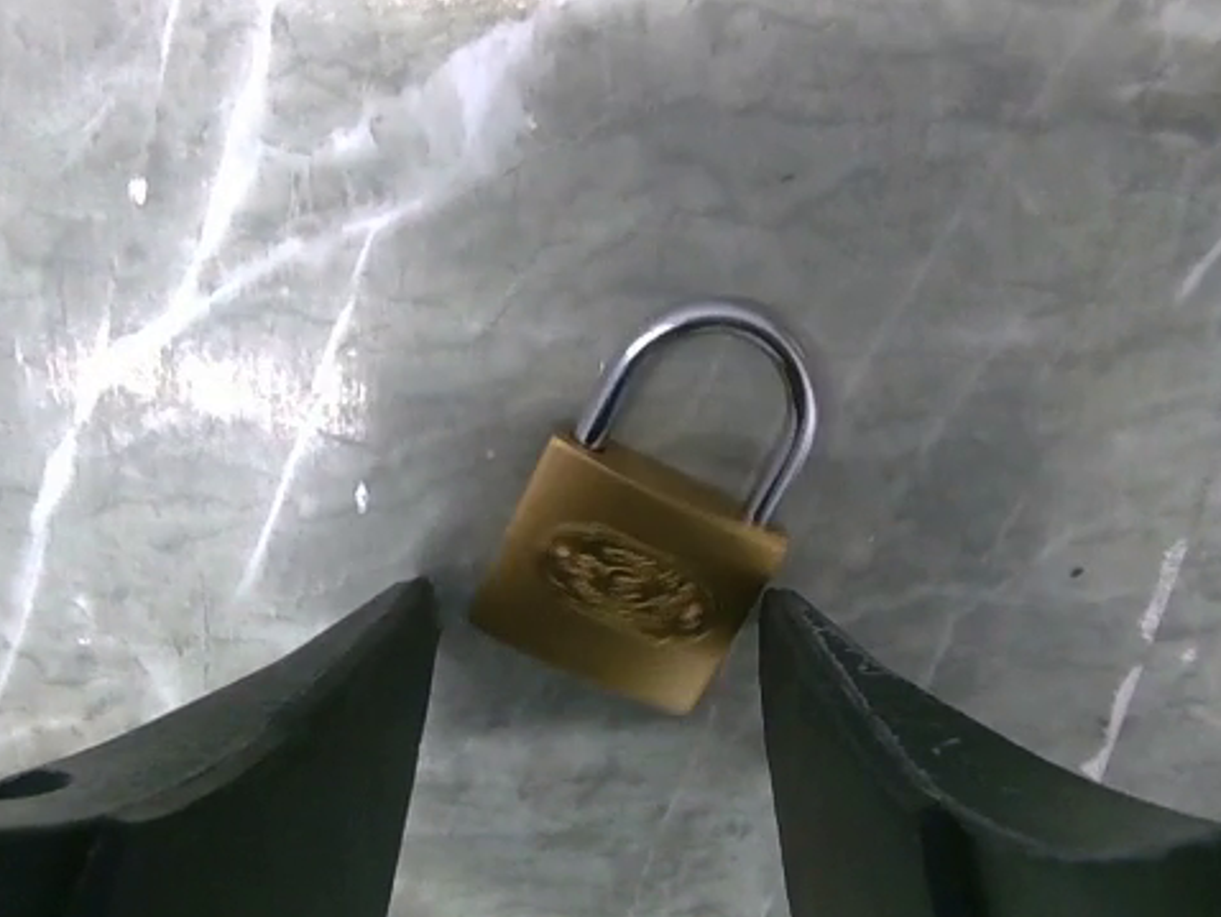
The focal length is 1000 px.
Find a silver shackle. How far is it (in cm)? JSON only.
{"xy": [744, 320], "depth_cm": 13.9}
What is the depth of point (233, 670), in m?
0.156
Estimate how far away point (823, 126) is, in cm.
13.0
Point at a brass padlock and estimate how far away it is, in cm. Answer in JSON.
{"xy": [629, 575], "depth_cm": 14.7}
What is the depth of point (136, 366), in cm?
13.8
